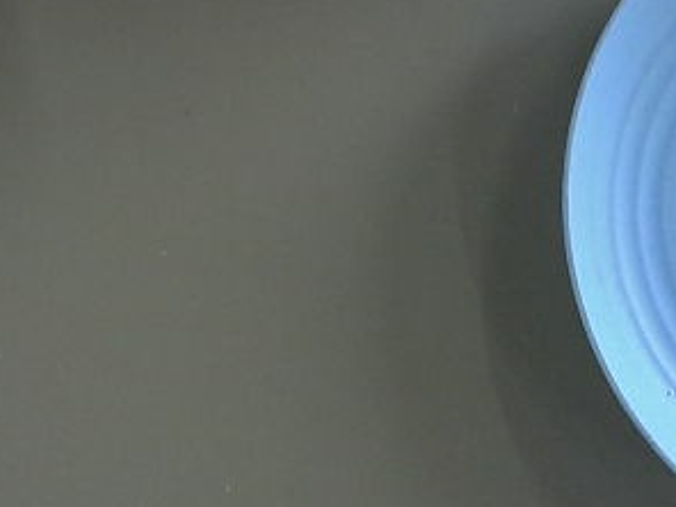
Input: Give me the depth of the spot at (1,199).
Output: From where the picture was taken, the spot at (1,199) is about 0.346 m away.
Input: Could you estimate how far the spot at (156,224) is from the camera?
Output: From the lens, the spot at (156,224) is about 0.346 m away.
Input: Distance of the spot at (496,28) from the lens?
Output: From where the picture was taken, the spot at (496,28) is about 0.350 m away.
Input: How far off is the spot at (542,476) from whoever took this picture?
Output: The estimated depth of the spot at (542,476) from the camera is 0.342 m.
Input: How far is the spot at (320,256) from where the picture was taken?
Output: The spot at (320,256) appears at a camera distance of 0.345 m.
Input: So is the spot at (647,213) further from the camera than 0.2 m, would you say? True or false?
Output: true
